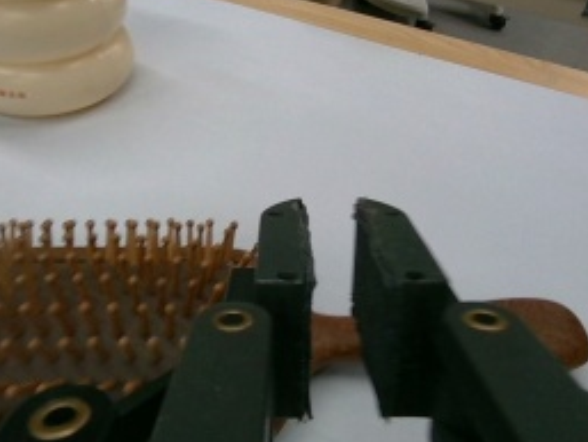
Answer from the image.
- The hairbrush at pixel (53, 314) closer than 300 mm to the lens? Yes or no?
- Yes.
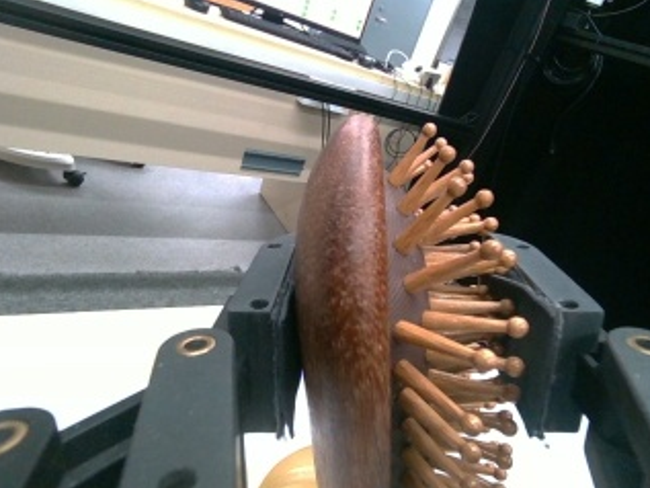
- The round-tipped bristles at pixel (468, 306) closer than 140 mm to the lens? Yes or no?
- Yes.
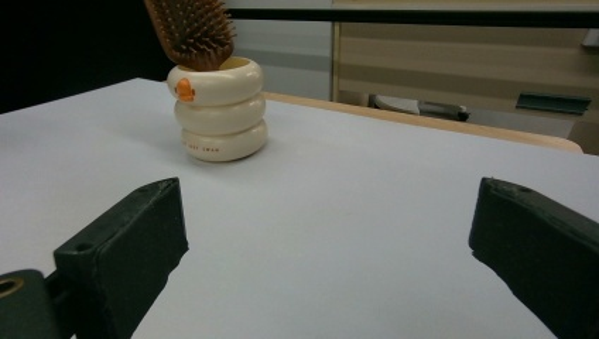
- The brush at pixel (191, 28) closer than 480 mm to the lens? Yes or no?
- Yes.
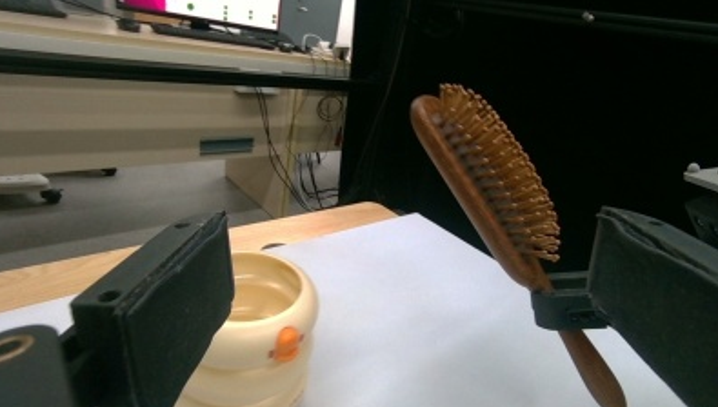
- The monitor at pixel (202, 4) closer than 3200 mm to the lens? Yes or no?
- Yes.
